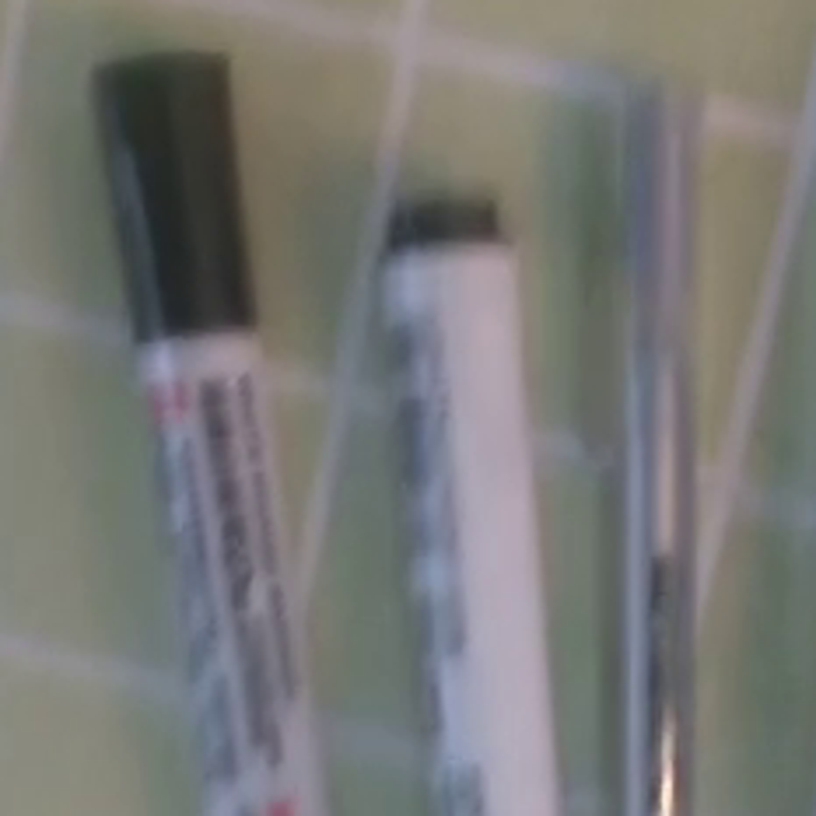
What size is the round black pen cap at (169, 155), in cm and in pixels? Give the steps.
True size ~ 3.1 cm
Edges: (158, 53), (189, 335)
Size in pixels = sqrt((189 - 158)**2 + (335 - 53)**2) = 284 px
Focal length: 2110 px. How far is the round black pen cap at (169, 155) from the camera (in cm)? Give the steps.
Depth = focal length * true size / size in pixels = 2110 * 3.1 / 284 = 23.0 cm
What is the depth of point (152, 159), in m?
0.240
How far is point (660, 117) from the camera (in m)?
0.236
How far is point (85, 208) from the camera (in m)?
0.257
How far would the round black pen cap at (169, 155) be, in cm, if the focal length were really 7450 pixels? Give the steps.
Depth = focal length * true size / size in pixels = 7450 * 3.1 / 284 = 81.3 cm
